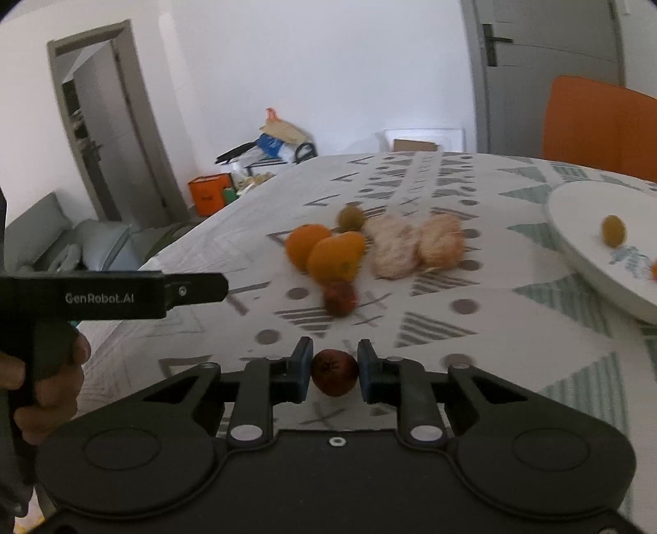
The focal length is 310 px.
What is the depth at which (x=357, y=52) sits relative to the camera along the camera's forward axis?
54.58 inches

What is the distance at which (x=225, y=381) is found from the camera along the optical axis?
0.086 metres

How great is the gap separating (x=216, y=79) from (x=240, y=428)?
96.77 inches

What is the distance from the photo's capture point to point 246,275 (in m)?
0.271

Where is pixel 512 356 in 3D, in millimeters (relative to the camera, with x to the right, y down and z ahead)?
(100, 48, 150)

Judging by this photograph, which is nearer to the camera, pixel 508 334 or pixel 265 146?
pixel 508 334

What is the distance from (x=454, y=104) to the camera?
1.354m

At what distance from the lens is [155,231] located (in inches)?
99.55

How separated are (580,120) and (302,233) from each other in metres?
0.678

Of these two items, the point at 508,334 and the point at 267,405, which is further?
the point at 508,334

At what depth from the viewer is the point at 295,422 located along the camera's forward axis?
14.7 centimetres

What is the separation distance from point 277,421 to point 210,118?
2509mm

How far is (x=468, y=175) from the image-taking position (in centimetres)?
36.1

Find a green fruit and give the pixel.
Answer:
(614,231)

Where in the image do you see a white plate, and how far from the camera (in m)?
[575, 214], 0.213 m

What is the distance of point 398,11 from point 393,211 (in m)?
1.561

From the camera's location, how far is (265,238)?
0.318 metres

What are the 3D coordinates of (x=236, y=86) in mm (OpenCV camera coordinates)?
(-712, -1315, 1806)

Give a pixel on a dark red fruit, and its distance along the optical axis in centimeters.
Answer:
(339, 298), 20.2 centimeters

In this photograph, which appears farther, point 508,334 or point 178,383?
point 508,334
